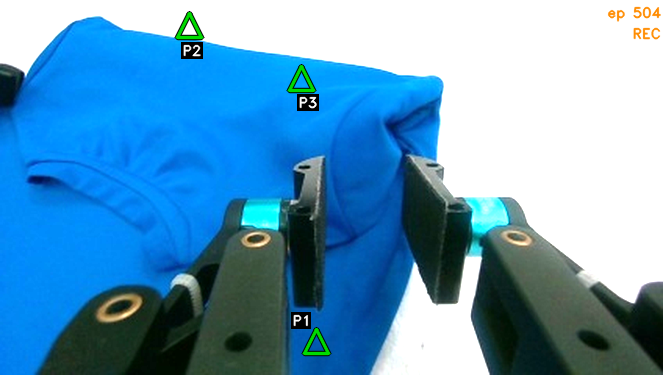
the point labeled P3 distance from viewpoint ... 204 mm
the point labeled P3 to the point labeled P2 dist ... 147 mm
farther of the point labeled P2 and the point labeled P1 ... the point labeled P2
